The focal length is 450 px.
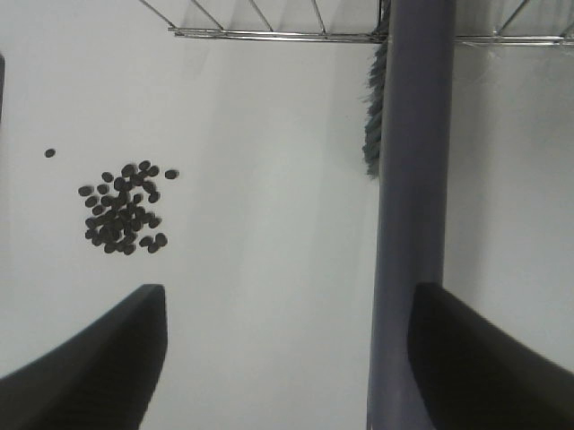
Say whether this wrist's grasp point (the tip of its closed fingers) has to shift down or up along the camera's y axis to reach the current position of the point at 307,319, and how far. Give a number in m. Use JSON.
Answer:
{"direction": "down", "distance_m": 0.058}

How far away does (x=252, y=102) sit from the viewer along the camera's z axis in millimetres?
332

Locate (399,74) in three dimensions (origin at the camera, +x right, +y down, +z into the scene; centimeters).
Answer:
(5.2, -5.8, 20.8)

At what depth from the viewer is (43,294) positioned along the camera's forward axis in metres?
0.384

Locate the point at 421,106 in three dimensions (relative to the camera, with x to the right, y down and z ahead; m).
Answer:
(0.060, -0.042, 0.201)

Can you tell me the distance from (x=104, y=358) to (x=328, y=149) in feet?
0.842

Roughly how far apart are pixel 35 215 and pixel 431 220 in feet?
1.082

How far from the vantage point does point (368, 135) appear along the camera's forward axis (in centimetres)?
31.6

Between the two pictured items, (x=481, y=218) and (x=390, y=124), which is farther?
(x=481, y=218)

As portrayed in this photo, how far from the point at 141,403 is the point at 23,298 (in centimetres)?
34.9

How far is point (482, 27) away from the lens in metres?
0.294

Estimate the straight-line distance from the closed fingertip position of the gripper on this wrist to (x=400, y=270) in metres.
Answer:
0.087

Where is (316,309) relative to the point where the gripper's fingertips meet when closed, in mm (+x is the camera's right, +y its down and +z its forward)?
(21, 50, 213)

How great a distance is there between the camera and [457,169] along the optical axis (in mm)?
305

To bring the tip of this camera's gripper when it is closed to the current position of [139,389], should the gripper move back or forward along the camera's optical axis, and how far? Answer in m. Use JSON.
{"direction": "back", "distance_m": 0.020}

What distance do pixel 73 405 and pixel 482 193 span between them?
287mm

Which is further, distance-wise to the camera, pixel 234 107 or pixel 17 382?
pixel 234 107

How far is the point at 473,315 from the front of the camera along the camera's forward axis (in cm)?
9.9

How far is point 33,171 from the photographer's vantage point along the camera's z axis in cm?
37.6

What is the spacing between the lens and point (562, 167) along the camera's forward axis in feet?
0.955

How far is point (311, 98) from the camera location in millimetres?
323

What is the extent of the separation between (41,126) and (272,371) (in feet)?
0.886

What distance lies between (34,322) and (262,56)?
0.969 ft

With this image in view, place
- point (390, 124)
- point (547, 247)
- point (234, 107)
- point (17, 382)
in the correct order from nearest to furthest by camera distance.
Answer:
point (17, 382)
point (390, 124)
point (547, 247)
point (234, 107)

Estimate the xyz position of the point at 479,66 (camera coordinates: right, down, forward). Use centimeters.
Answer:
(12.6, -8.8, 29.8)

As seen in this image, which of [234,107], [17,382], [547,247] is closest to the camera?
[17,382]
